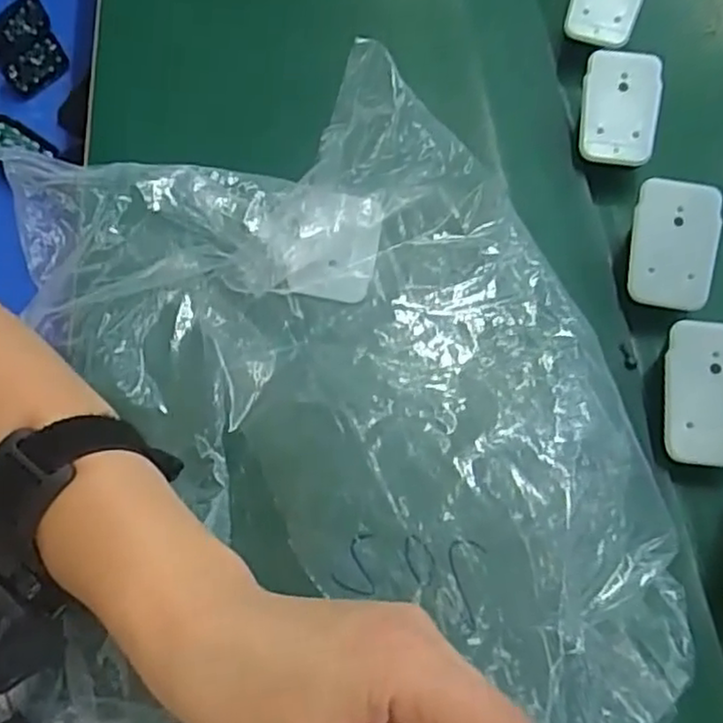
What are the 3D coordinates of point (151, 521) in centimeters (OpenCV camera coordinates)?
(-7.4, 5.6, 24.6)

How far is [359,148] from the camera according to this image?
13.03 inches

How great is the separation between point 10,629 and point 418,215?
28.3 centimetres

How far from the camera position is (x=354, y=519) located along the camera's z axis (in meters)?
0.30

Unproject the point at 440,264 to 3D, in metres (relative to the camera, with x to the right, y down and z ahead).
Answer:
(0.039, -0.048, 0.346)

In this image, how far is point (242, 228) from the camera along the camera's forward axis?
363mm

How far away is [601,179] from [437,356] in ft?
0.59

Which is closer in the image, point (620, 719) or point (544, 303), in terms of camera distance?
point (620, 719)

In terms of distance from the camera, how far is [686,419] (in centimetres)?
33.7

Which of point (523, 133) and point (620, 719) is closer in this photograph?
point (620, 719)

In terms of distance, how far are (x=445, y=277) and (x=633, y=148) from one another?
15.6cm

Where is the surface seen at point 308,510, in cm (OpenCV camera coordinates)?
(-2.3, 6.6, 31.2)

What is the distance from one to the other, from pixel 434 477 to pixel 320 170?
160mm

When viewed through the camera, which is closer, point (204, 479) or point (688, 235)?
point (204, 479)

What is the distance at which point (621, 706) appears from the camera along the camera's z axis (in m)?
0.28

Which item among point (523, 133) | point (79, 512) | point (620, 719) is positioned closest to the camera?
point (79, 512)

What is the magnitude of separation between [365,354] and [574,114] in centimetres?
24.2

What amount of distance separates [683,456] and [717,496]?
1.63 inches

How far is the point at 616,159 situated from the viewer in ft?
1.33

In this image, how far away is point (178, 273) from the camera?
0.36 m

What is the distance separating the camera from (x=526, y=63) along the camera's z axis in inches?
19.50

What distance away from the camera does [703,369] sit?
0.34 m

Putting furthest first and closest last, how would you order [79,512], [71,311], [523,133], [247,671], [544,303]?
[523,133], [71,311], [544,303], [79,512], [247,671]
